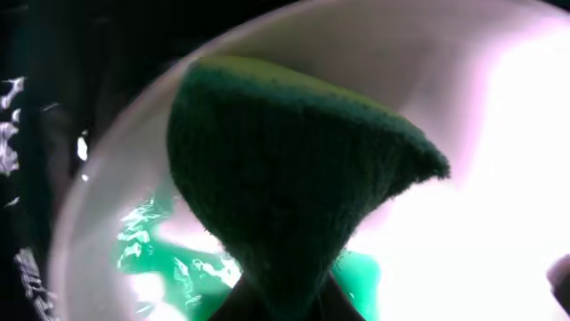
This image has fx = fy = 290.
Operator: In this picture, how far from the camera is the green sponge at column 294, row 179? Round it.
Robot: 0.07 m
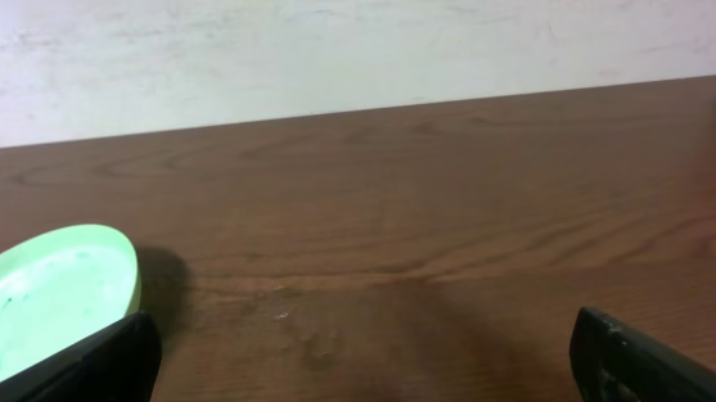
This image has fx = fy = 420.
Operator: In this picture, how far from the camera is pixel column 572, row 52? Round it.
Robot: 0.58 m
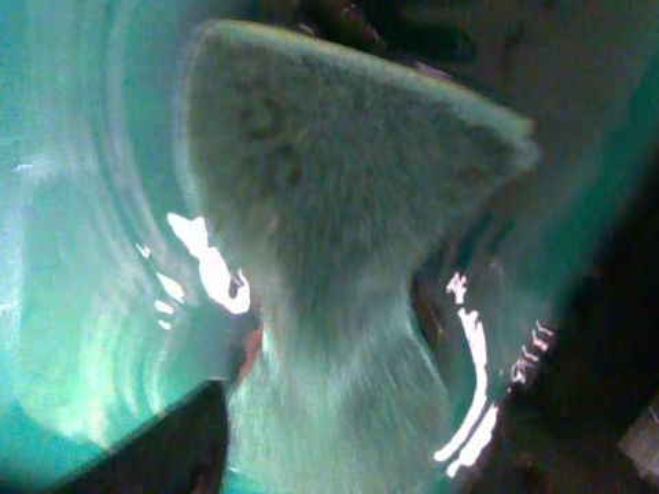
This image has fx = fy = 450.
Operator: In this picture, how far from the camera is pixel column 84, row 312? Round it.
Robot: 0.14 m
